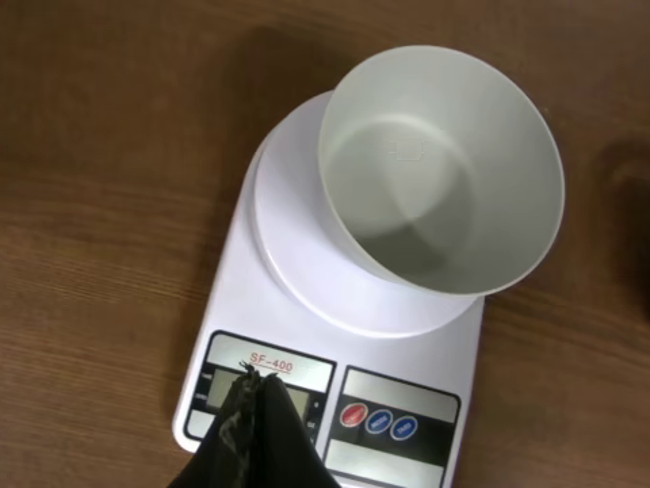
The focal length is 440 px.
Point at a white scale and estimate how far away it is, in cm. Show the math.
Location: (367, 344)
Edges: (221, 263), (480, 323)
Apparent span = sqrt((480 - 221)^2 + (323 - 263)^2) = 266 px
Physical span ≈ 15.1 cm
Depth = focal length * physical span / apparent span = 440 * 15.1 / 266 = 25.0 cm
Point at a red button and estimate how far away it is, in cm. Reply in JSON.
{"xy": [355, 412], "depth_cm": 23.3}
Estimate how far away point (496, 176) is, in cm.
23.4
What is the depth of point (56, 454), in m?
0.22
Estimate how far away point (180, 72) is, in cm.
28.2
